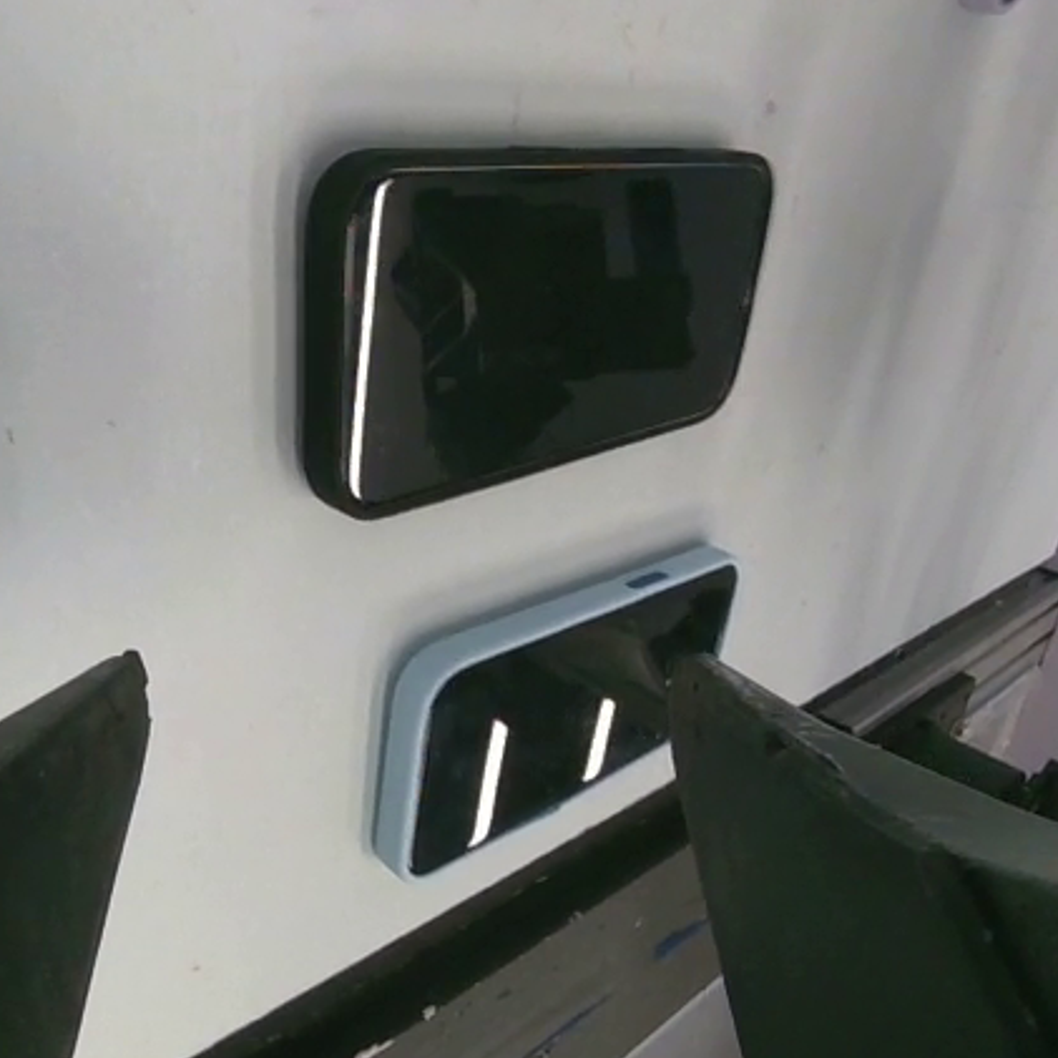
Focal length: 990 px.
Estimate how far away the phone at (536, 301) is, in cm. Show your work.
Real span ≈ 7.5 cm
Endpoints: (536, 152), (536, 468)
Span in pixels = 468 - 152 = 316 px
Distance = focal length * real span / span in pixels = 990 * 7.5 / 316 = 23.5 cm
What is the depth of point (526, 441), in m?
0.240
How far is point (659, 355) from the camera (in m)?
0.266
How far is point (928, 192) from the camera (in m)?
0.361
